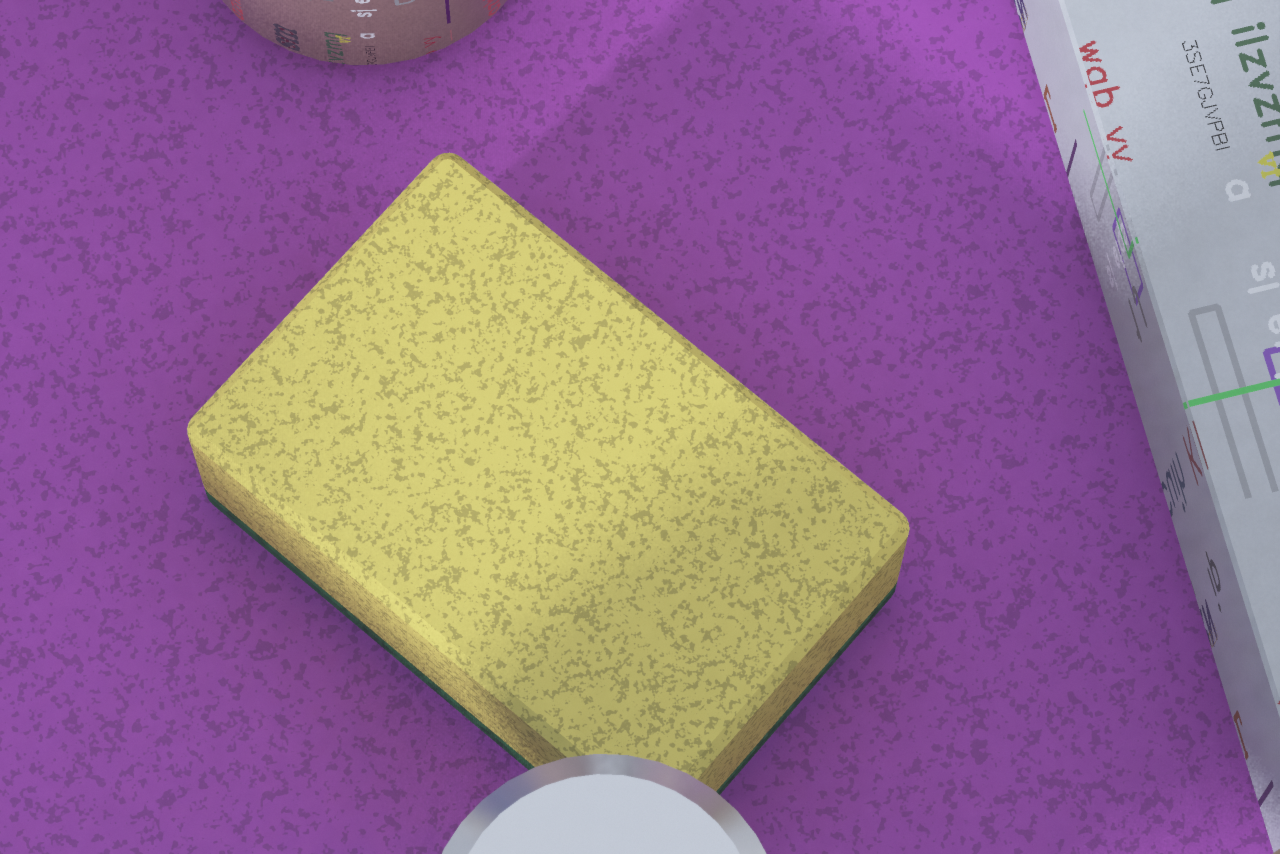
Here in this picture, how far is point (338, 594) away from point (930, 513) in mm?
109

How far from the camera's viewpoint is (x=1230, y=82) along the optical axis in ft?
2.500

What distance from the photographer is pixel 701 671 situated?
72.9 cm

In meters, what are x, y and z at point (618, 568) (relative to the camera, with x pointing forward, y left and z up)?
(0.734, 0.004, -0.024)

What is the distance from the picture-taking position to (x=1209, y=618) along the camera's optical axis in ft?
2.512

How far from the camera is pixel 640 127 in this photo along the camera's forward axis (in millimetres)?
801

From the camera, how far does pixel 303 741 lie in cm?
76.5

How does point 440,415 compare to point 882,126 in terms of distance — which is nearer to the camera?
point 440,415

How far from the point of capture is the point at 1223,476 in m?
0.739

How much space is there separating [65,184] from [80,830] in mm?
123

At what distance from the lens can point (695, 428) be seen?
2.435ft

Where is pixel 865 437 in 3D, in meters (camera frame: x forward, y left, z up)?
(0.783, -0.041, -0.002)

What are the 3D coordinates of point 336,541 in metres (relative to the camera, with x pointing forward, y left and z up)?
(0.735, 0.052, -0.020)

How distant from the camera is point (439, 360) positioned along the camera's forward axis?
746 mm

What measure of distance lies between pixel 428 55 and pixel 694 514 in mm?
120

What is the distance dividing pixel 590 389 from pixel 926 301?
79mm

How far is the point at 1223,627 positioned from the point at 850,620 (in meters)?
0.067

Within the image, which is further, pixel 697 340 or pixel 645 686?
pixel 697 340

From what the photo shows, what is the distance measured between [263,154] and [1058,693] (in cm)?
17.9

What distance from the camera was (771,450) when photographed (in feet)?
2.431
